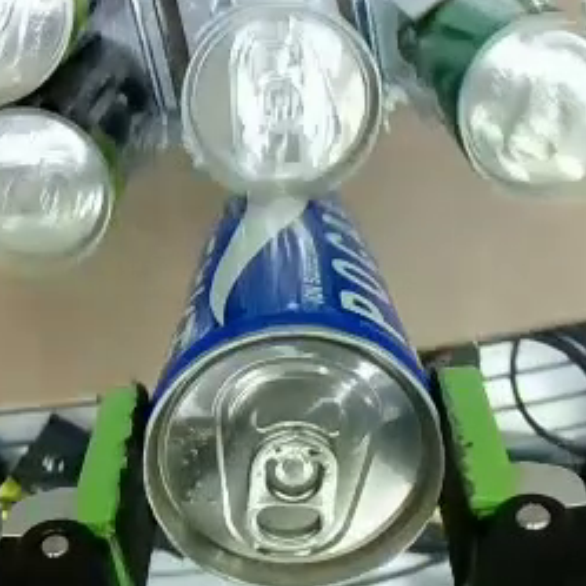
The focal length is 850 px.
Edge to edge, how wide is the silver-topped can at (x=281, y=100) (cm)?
5.0
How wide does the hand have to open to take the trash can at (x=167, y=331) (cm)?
Not in this picture.
